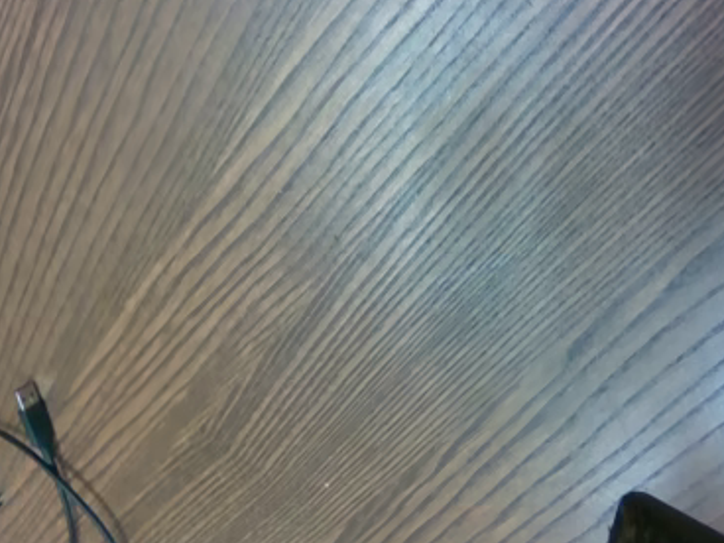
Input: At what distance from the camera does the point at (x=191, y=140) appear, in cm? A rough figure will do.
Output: 29 cm.
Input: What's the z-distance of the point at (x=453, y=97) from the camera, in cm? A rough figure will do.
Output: 25 cm.
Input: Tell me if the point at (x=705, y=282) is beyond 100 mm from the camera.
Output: Yep.
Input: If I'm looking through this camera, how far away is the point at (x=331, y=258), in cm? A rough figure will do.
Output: 29 cm.
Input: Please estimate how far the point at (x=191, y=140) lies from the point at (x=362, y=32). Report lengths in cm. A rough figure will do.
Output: 9 cm.
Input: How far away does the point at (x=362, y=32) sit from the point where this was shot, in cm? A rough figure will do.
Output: 26 cm.
